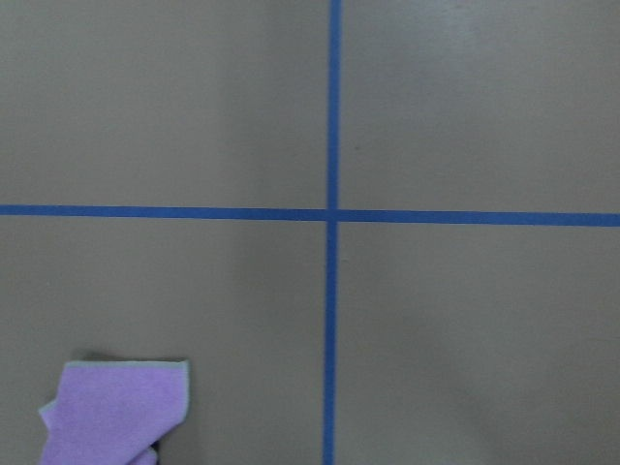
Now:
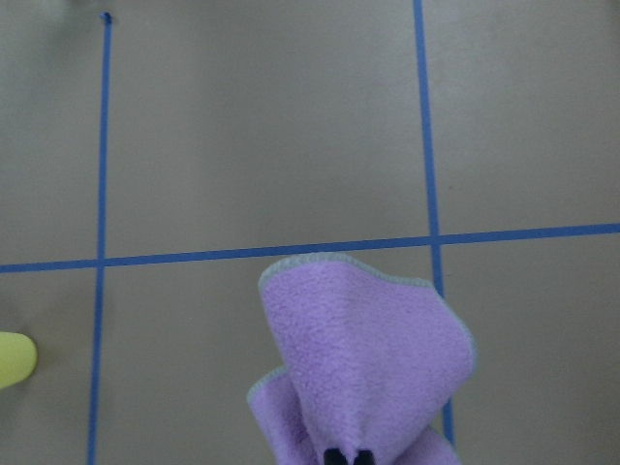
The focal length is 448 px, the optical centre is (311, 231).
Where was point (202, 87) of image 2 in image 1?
out of view
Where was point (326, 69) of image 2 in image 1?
out of view
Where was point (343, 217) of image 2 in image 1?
[223, 179]
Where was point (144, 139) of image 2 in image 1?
out of view
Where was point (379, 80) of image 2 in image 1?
out of view
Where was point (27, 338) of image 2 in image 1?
out of view
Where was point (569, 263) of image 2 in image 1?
[494, 256]
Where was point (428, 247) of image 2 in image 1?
[323, 224]
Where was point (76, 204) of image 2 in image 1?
out of view
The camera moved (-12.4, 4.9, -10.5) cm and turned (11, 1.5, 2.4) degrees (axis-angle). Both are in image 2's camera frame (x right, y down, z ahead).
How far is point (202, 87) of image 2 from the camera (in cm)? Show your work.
Match in image 1: out of view, so can't triangulate
Depth by eye ≈ 55.4 cm
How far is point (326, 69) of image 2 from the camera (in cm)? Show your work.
Match in image 1: out of view, so can't triangulate
Depth by eye ≈ 53.1 cm
